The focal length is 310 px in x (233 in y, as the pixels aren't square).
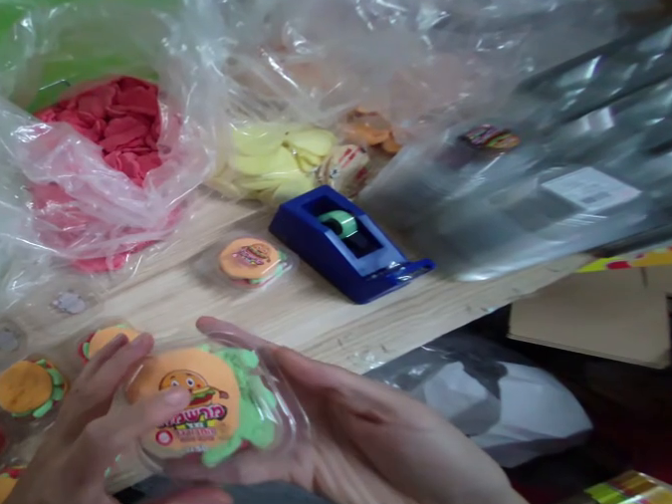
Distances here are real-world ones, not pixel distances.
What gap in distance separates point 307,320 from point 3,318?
1.114 feet

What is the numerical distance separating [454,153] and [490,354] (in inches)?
28.76

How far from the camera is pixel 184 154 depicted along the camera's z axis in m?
0.295

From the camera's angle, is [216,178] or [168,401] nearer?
[168,401]

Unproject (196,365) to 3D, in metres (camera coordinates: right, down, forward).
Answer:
(-0.055, 0.071, 0.136)

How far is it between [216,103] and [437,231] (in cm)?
27.5

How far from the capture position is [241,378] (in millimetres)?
148

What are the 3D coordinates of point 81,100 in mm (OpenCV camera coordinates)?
(-318, -298, 359)

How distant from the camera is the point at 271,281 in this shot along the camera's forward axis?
1.141ft

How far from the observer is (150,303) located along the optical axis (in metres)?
0.310

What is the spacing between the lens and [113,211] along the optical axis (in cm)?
22.9

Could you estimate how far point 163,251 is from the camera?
344 mm

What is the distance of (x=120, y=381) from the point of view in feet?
0.389

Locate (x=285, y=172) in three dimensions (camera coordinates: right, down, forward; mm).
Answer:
(-49, -119, 389)

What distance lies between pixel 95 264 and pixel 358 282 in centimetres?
28.2

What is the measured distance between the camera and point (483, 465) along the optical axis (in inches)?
6.33

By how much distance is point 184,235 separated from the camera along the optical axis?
0.365 metres

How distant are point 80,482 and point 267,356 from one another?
10.7 cm

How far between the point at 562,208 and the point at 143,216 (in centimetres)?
31.4
